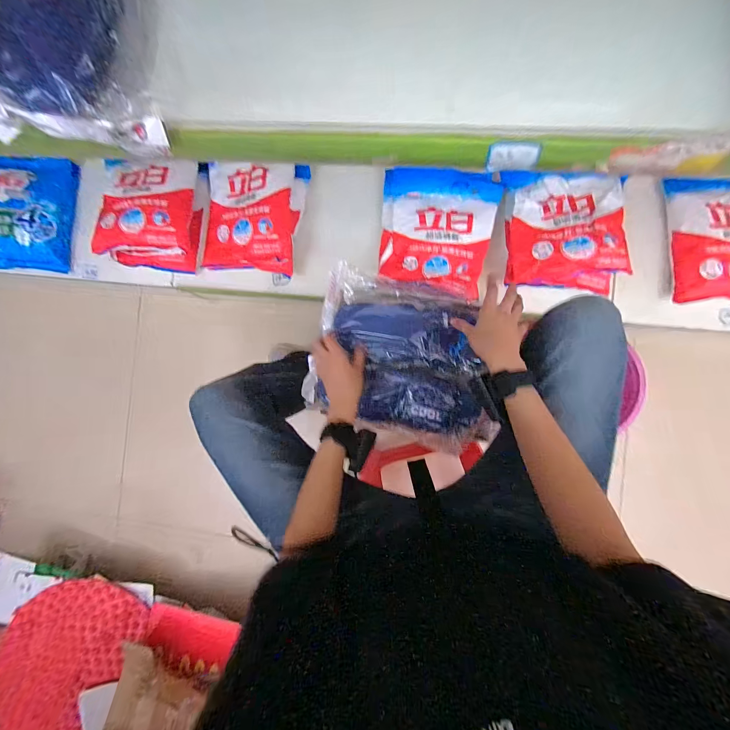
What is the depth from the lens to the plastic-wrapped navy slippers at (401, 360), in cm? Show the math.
Edges: (340, 264), (488, 443)
Actual span across the view ≈ 42.6 cm
Apparent span = √((488 − 340)² + (443 − 264)²) = 232 px
Focal length ≈ 310 px
Distance from the camera = focal length × actual span ÷ apparent span = 310 × 42.6 ÷ 232 = 56.9 cm
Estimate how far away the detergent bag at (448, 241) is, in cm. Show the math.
Edges: (450, 168), (450, 292)
Actual span across the view ≈ 29.9 cm
Apparent span = 292 − 168 = 124 px
Distance from the camera = focal length × actual span ÷ apparent span = 310 × 29.9 ÷ 124 = 74.8 cm
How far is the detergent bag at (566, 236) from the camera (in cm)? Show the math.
Edges: (505, 229), (625, 229)
Actual span across the view ≈ 26.6 cm
Apparent span = 625 − 505 = 120 px
Distance from the camera = focal length × actual span ÷ apparent span = 310 × 26.6 ÷ 120 = 68.7 cm
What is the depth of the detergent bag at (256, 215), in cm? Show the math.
Edges: (275, 163), (275, 283)
Actual span across the view ≈ 31.7 cm
Apparent span = 283 − 163 = 120 px
Distance from the camera = focal length × actual span ÷ apparent span = 310 × 31.7 ÷ 120 = 81.9 cm
